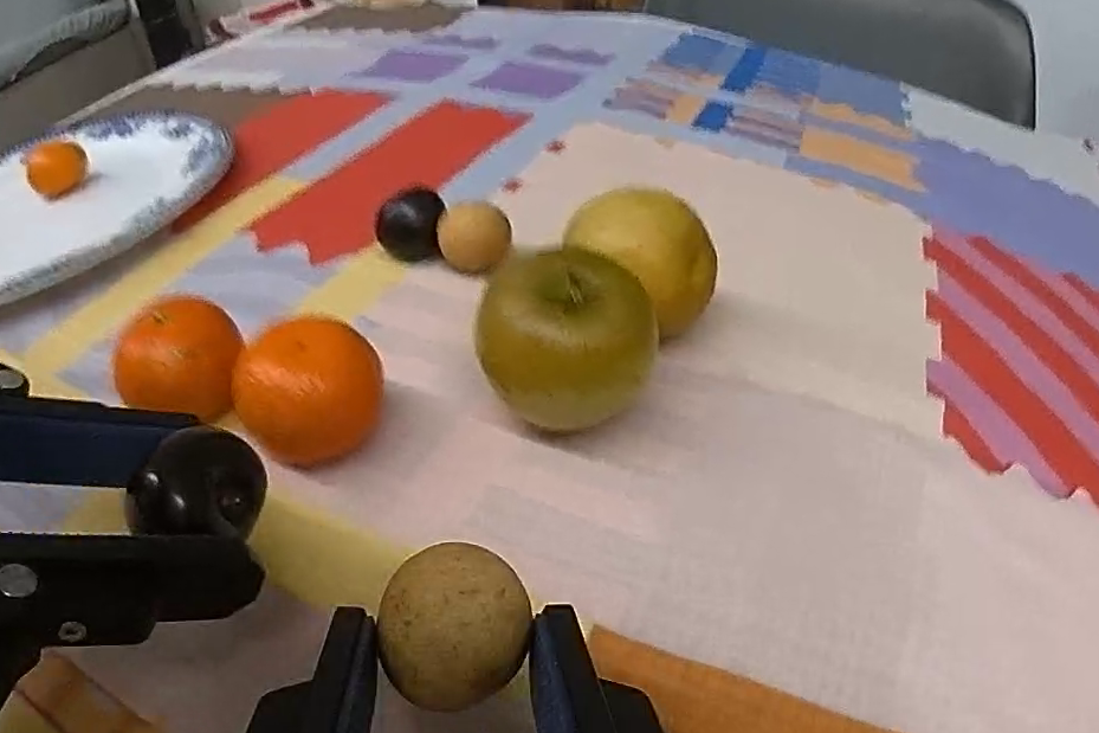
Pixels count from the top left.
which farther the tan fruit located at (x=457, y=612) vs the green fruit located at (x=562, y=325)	The green fruit.
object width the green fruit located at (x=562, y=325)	46 mm.
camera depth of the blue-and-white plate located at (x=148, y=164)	356 mm.
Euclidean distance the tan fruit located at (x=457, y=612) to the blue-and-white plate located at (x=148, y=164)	346 mm.
